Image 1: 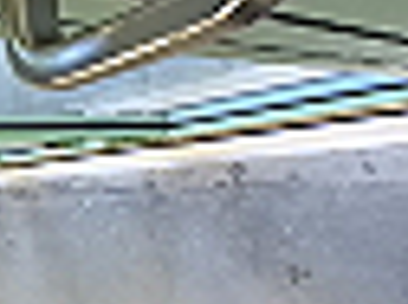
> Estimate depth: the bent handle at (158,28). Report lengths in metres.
0.17
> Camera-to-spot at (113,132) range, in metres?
1.46
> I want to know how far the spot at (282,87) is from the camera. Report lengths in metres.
1.38
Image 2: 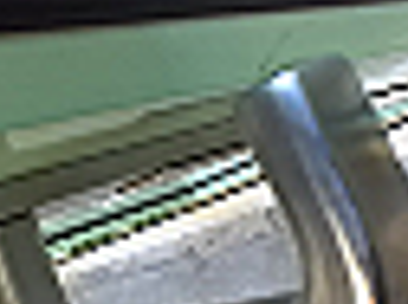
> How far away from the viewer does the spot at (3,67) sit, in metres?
0.12
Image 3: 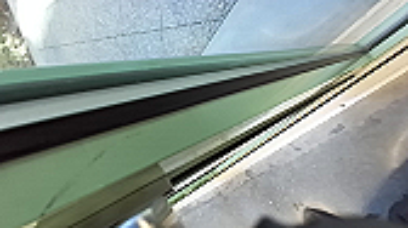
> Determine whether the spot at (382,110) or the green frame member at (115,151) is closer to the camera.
green frame member at (115,151)
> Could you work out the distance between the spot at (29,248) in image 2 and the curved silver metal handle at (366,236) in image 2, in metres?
0.10
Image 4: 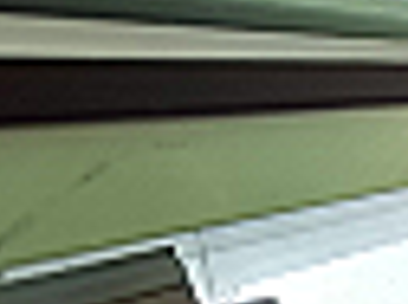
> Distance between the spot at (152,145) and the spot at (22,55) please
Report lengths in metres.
0.04
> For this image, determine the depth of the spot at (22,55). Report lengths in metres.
0.16
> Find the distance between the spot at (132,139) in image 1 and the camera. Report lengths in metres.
1.57
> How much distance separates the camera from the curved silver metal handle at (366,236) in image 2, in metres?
0.11
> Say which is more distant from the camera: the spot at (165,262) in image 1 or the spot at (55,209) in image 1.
spot at (55,209) in image 1
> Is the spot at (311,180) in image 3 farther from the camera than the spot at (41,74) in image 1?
yes
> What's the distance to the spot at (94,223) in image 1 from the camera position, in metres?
1.98
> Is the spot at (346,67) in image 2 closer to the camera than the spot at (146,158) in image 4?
yes
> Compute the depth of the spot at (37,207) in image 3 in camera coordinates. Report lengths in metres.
0.14
